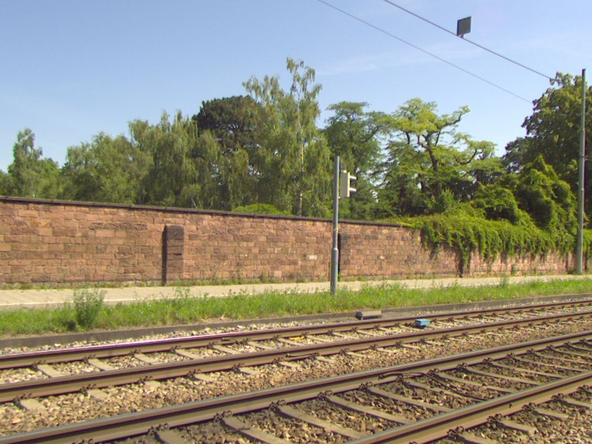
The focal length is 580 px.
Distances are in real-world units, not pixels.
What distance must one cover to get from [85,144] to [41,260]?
54685 millimetres

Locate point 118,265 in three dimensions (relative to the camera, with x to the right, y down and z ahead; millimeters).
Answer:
(-4592, 1078, 14756)

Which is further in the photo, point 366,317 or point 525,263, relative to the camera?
point 525,263

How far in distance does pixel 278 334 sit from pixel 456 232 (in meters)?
17.1

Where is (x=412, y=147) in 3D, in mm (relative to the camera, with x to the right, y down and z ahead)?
(9706, -5987, 50050)

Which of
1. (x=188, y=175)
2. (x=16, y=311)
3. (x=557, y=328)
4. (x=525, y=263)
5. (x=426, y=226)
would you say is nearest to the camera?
(x=16, y=311)

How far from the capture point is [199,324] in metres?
9.43

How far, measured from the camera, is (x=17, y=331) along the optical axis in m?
7.75

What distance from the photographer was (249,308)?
424 inches

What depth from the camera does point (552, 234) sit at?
31.9 metres

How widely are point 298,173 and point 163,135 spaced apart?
16.1 metres

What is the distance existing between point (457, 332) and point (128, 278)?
852 centimetres

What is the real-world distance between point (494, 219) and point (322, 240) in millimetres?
11614

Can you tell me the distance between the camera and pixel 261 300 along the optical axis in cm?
1118

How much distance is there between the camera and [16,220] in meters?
13.1

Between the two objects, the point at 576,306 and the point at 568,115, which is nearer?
the point at 576,306

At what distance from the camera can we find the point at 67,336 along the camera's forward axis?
7.92m

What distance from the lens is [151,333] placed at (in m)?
8.84

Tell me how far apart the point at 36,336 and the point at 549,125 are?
53262 millimetres

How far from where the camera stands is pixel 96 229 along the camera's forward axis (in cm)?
1439

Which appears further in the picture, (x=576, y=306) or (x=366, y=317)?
(x=576, y=306)

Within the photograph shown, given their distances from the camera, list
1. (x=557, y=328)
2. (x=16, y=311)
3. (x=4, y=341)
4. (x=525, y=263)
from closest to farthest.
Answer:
(x=4, y=341) → (x=16, y=311) → (x=557, y=328) → (x=525, y=263)

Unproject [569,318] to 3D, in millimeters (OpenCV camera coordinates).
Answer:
(6274, 2153, 13612)
